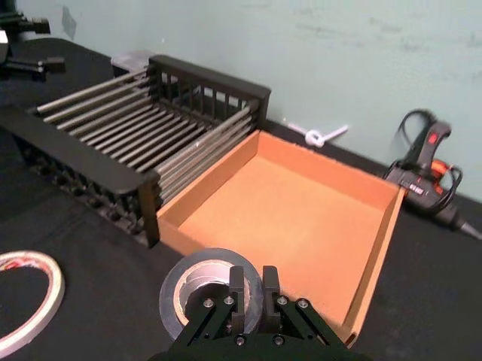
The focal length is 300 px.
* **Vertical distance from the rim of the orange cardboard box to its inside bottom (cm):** 3.8 cm
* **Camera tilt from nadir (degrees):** 50°
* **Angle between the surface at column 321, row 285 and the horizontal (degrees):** 1°
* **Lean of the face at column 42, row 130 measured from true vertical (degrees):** 89°
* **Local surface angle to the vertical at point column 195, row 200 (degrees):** 1°
